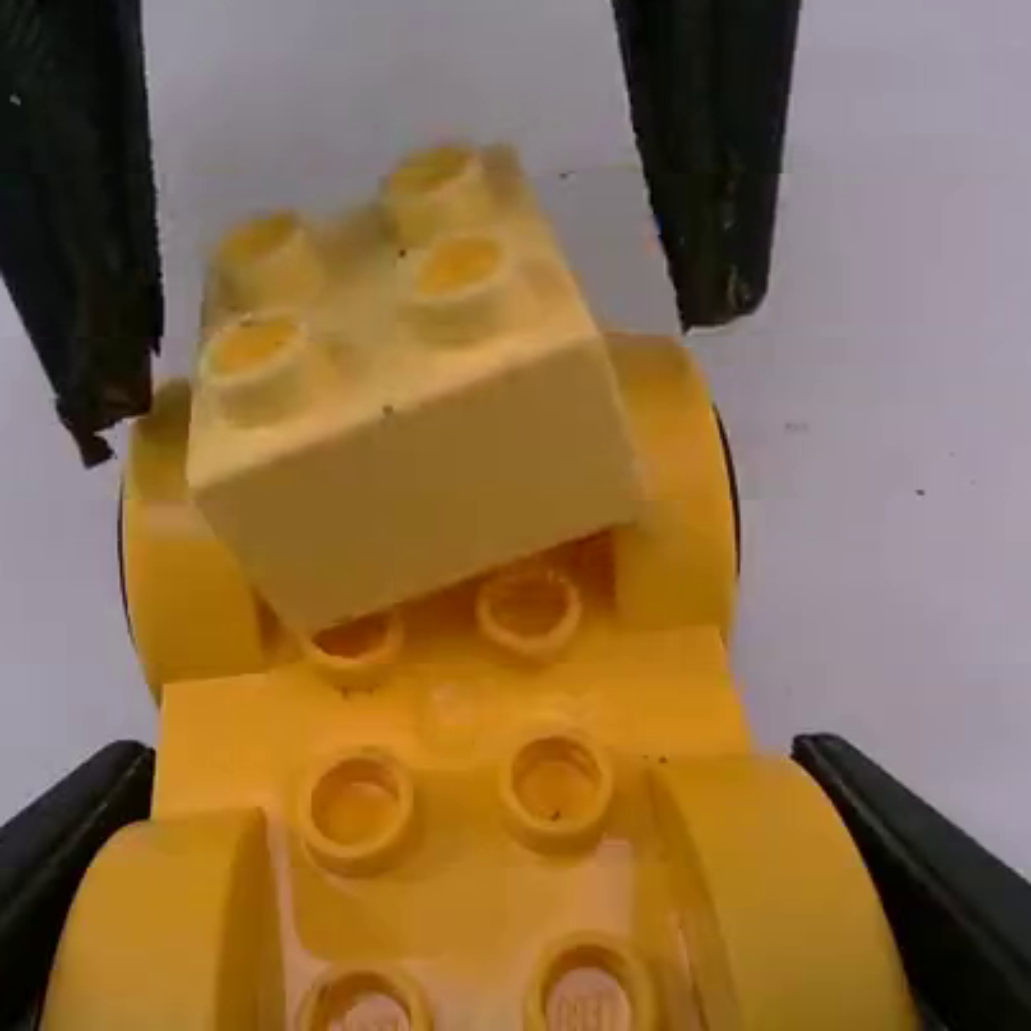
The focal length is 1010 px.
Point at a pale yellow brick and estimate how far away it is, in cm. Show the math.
Position in the image: (424, 473)
Endpoints: (188, 457), (591, 313)
Apparent size = √((591 − 188)² + (457 − 313)²) = 428 px
True size ≈ 3.2 cm
Distance from the camera = focal length × true size / apparent size = 1010 × 3.2 / 428 = 7.6 cm
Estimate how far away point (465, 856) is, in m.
0.081
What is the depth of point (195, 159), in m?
0.172
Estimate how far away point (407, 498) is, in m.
0.079
